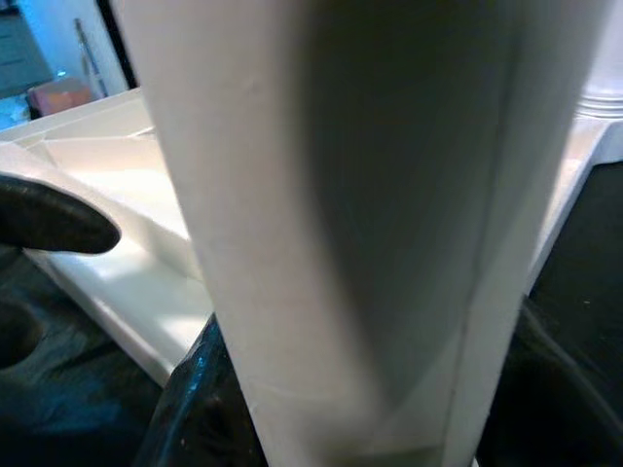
Which object, pixel x=106, y=243 or pixel x=462, y=445, has more distance to the camera?
pixel x=106, y=243

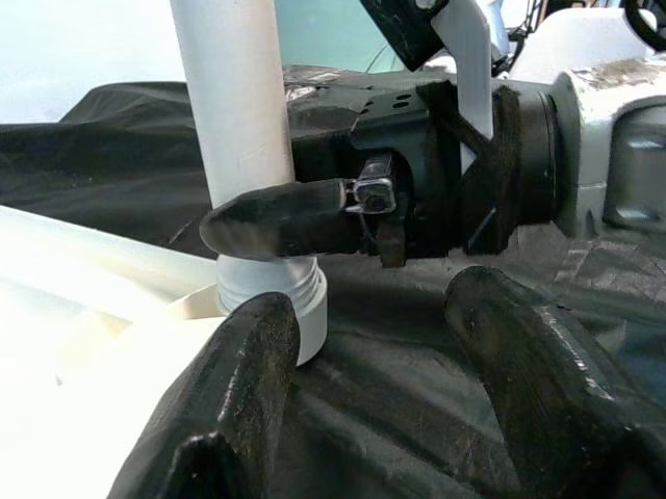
Which object, pixel x=373, y=440 or pixel x=238, y=67, has more distance to the camera?
pixel x=373, y=440

